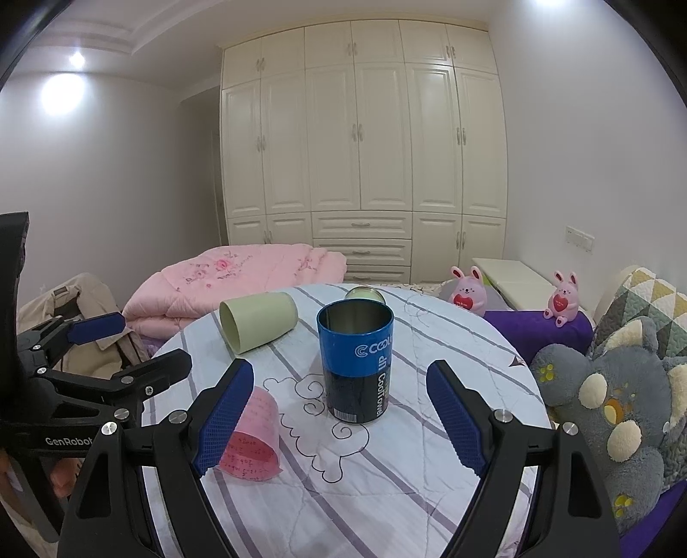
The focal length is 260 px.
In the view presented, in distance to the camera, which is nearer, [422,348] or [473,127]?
[422,348]

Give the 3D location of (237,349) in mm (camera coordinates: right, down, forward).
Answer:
(-149, 80, 366)

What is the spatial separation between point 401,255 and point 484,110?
4.740ft

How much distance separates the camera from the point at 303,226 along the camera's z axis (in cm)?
212.3

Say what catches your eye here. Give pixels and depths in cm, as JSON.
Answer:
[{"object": "green cup", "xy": [257, 320], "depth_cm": 35.0}, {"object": "upright blue can", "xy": [356, 360], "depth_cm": 20.7}]

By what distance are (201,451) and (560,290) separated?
91.6cm

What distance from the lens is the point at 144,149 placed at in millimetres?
1986

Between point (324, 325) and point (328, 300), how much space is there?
27.6 cm

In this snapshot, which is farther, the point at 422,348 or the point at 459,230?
the point at 459,230

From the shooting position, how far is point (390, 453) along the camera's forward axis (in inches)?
7.95

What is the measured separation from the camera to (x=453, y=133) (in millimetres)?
1613

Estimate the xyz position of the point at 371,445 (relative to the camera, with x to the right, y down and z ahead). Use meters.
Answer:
(0.030, 0.138, 0.214)

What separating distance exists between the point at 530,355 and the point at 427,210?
1.534 meters

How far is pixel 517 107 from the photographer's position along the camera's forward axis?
3.952ft

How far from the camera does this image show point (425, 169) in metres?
1.776

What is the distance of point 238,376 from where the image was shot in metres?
0.100

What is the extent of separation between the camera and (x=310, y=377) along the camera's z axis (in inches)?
12.26

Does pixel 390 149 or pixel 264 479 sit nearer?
pixel 264 479
